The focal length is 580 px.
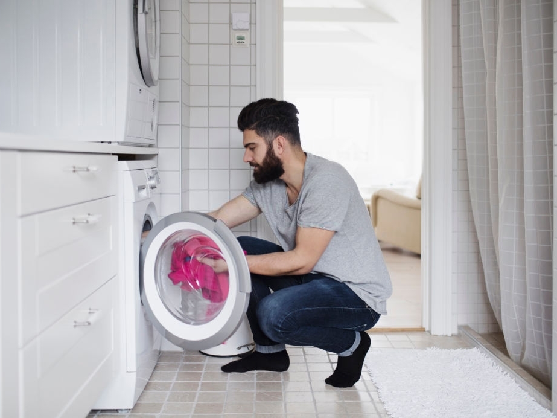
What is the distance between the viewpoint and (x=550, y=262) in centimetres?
214

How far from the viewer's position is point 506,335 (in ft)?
8.07

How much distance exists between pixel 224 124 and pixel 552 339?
167 cm

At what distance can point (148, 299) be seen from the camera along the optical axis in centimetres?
201

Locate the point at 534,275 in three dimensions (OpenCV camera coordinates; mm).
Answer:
(975, 252, 2204)

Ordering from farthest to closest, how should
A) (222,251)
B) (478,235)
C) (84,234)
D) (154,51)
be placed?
1. (478,235)
2. (154,51)
3. (222,251)
4. (84,234)

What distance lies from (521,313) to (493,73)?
1.01 metres

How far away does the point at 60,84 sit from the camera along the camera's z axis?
195 centimetres

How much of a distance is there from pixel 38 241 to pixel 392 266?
392 centimetres

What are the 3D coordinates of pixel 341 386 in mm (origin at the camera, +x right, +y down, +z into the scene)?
(241, 680, 2216)

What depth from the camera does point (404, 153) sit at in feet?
29.9

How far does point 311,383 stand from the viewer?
88.6 inches

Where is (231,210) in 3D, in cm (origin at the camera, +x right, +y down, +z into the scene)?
(-20, 1, 240)

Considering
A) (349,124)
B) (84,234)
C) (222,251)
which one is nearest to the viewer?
(84,234)

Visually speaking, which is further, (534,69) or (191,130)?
(191,130)

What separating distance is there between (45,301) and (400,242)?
4.49 m

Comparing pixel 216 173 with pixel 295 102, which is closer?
pixel 216 173

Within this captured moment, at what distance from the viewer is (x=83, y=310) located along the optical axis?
1.56m

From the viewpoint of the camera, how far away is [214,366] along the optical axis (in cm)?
245

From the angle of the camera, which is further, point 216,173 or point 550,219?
point 216,173

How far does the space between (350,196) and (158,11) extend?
1.04m

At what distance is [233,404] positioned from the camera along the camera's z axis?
2044mm

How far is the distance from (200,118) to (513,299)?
5.31 feet
